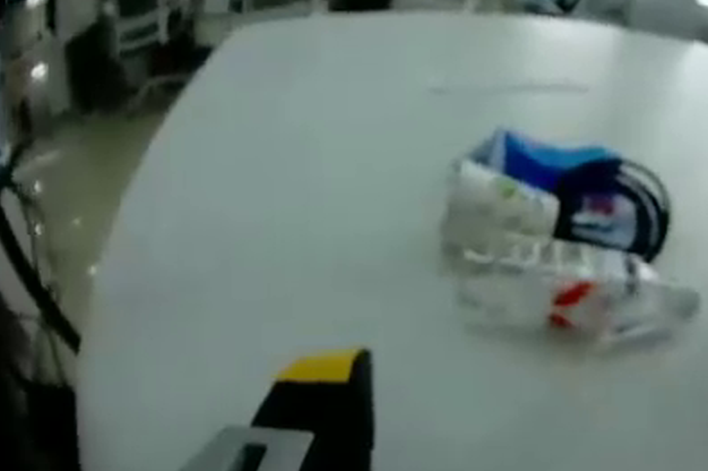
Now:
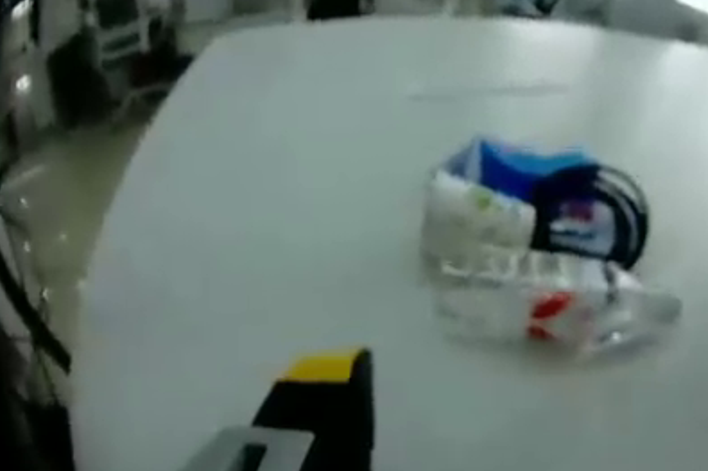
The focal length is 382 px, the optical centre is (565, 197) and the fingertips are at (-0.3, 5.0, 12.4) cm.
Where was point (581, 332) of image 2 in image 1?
[600, 321]
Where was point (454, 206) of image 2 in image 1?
[478, 195]
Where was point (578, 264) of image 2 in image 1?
[599, 254]
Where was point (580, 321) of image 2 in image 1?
[600, 310]
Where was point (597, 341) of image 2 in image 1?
[616, 331]
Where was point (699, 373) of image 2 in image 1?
out of view
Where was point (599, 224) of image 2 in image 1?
[620, 218]
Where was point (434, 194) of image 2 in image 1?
[458, 184]
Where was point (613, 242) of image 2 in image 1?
[634, 236]
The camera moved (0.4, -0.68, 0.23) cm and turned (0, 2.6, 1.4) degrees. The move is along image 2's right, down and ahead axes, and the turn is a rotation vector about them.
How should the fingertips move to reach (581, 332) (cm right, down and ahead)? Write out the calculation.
Same point in image 1: (600, 321)
Lens distortion: small
Corrected for the turn = (600, 321) rotated by (0, -2.6, -1.4) degrees = (586, 320)
Disparity in y = 320 − 332 = -12 px
Pixels from centre = 320 − 197 = 123 px
Depth = (focal length × move down − pixels from centre × move ahead) ÷ disparity = (382 × (-0.68) − 123 × 0.23) ÷ (-12) = (-259.76 − 28.29) ÷ (-12) = -288.05 ÷ (-12) = 24.0 cm
Right of the camera ≈ 1.1 cm
Down from the camera ≈ 8.9 cm
From the fingertips = (right, down, depth) − fingertips = (1.1, 8.9, 24.0) − (-0.3, 5.0, 12.4) = (1.4, 3.9, 11.6) cm
Is that point where the fingertips would close? no
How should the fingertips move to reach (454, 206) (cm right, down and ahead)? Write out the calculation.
Same point in image 1: (478, 195)
Lens distortion: small
Corrected for the turn = (478, 195) rotated by (0, -2.6, -1.4) degrees = (460, 197)
Disparity in y = 197 − 206 = -9 px, too small to triangulate
Estimated depth ≈ 26.3 cm
Right of the camera ≈ -7.9 cm
Down from the camera ≈ 0.7 cm
From the fingertips = (right, down, depth) − fingertips = (-7.9, 0.7, 26.3) − (-0.3, 5.0, 12.4) = (-7.6, -4.3, 13.9) cm
Is that point where the fingertips would close? no
